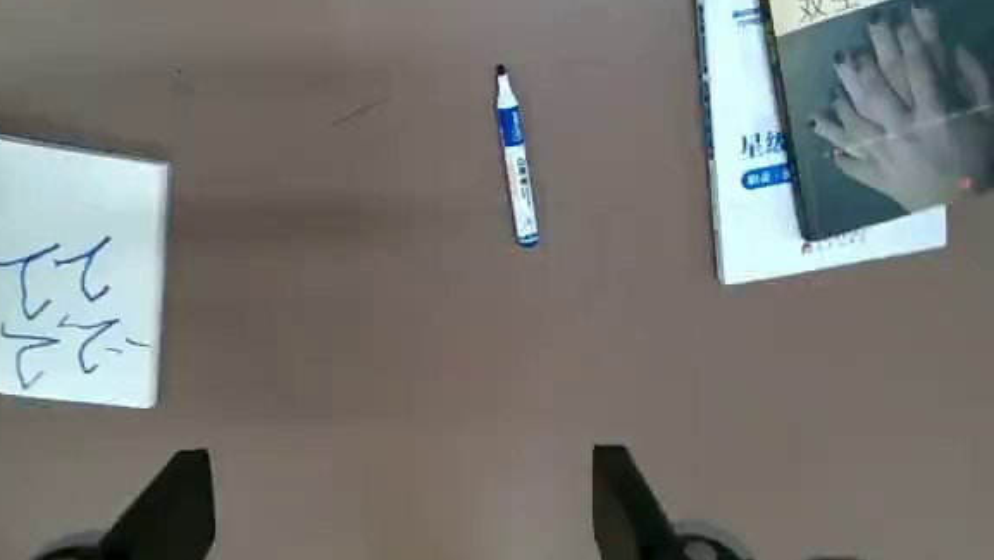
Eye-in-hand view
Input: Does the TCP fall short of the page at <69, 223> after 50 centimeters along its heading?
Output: No
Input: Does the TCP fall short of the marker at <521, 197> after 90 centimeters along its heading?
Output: No
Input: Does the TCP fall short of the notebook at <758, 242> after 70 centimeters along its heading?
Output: No
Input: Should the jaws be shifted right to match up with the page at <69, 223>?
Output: No
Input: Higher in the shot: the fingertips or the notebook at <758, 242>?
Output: The notebook at <758, 242>
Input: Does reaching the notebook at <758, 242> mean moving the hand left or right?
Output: Right
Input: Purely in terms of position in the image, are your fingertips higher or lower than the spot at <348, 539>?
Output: Higher
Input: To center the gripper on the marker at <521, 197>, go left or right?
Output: Right
